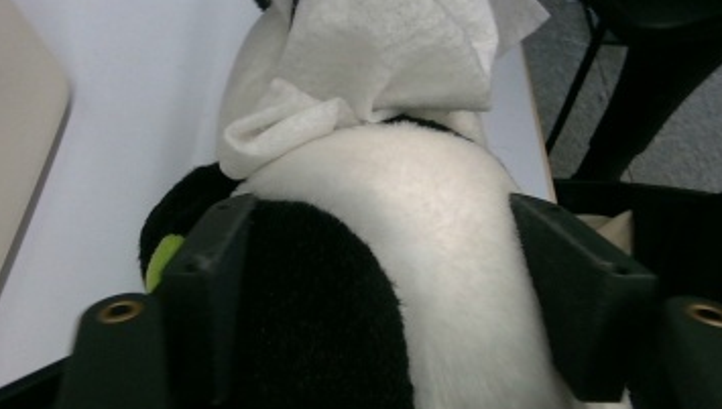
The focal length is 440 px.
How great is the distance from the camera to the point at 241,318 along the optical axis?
3.11 inches

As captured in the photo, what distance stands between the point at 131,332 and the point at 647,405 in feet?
0.239

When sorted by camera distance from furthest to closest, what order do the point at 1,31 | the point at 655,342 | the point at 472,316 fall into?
the point at 1,31 > the point at 472,316 > the point at 655,342

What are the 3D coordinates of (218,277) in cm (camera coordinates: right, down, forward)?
(-2.2, 1.1, 6.8)

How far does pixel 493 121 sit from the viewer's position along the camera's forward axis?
0.287 meters

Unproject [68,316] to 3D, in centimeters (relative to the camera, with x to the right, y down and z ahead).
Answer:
(-15.3, 5.8, 22.4)

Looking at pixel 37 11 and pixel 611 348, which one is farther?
pixel 37 11

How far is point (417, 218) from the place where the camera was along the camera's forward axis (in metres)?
0.108

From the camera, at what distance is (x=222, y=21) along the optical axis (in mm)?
309

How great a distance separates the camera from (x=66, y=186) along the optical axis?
0.831ft

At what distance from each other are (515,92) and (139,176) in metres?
0.246

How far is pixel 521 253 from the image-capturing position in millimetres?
93

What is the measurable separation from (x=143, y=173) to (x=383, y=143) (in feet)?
0.641

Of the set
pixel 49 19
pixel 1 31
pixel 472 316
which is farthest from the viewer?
pixel 49 19

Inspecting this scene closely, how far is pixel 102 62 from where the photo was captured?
0.952ft

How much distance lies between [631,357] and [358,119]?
0.295 ft

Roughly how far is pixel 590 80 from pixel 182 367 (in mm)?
1375

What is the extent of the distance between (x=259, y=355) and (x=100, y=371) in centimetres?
2.9

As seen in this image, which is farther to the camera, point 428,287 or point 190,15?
point 190,15

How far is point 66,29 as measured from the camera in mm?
300

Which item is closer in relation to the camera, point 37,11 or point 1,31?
point 1,31

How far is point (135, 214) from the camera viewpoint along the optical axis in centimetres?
24.8

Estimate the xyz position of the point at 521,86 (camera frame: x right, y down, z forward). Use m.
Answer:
(0.108, -0.080, 0.299)
